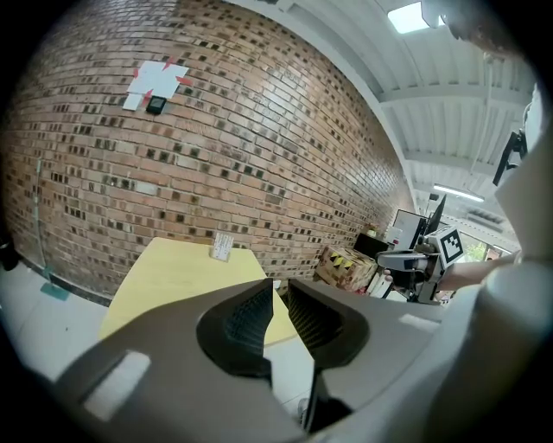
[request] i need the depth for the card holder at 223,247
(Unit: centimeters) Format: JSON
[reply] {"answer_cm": 65}
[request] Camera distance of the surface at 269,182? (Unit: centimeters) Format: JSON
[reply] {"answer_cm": 80}
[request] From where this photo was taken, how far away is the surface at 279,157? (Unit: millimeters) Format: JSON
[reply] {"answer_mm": 782}
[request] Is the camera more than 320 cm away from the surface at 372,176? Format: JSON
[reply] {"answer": false}
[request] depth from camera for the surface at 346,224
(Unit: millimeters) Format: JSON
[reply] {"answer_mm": 1347}
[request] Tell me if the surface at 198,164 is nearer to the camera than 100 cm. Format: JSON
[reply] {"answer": true}
